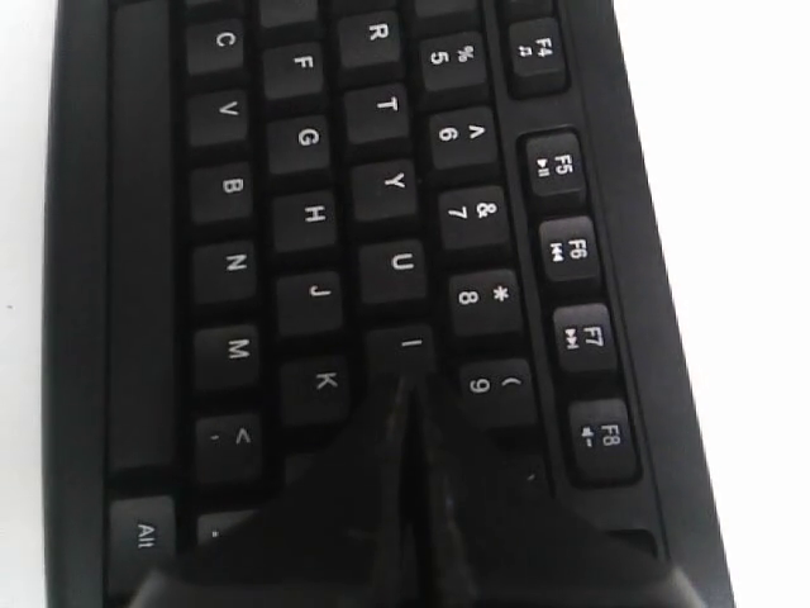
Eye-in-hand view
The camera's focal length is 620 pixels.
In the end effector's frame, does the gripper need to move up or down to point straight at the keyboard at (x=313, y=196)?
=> up
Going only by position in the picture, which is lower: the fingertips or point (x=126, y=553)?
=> point (x=126, y=553)
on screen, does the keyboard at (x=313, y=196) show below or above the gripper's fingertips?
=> above
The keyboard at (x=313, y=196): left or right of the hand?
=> left
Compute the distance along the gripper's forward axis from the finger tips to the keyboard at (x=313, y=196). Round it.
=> about 0.04 meters
